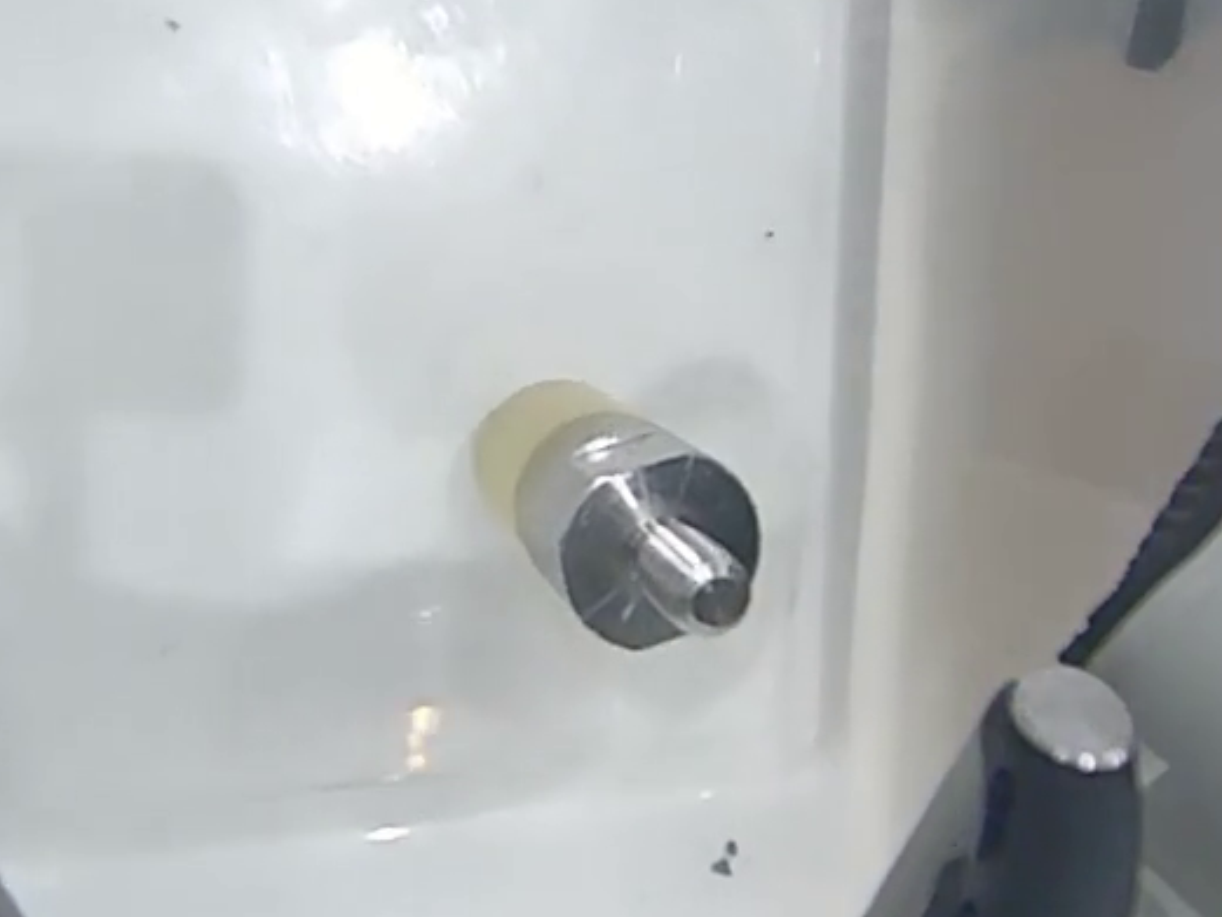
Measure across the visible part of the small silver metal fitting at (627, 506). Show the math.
Actual span ≈ 2.3 cm
Endpoints: (544, 578), (693, 449)
Span in pixels = √((693 − 544)² + (578 − 449)²) = 197 px
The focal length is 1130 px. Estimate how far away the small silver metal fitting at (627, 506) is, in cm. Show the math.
Depth = focal length × actual span / span in pixels = 1130 × 2.3 / 197 = 13.2 cm
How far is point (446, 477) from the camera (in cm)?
17.5
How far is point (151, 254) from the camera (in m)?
0.160
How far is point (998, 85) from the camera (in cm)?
14.9
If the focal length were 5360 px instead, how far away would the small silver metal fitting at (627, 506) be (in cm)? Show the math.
Depth = focal length × actual span / span in pixels = 5360 × 2.3 / 197 = 62.6 cm
